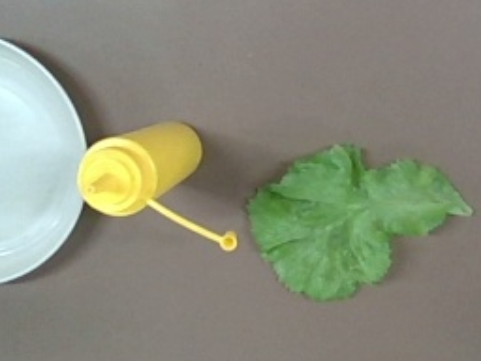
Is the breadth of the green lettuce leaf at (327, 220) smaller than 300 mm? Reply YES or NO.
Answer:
YES.
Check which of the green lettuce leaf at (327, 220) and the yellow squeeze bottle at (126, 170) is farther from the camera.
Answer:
The green lettuce leaf.
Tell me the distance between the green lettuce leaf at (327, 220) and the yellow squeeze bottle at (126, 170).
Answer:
7.3 in.
